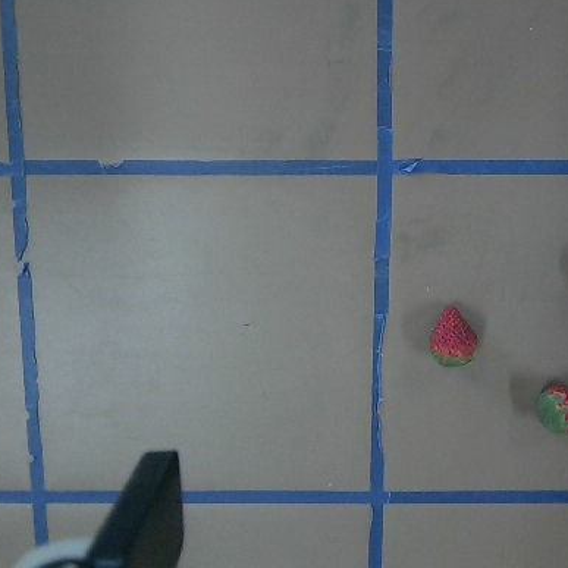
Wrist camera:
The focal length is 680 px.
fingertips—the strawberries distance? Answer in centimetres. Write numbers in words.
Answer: Twenty-nine centimetres
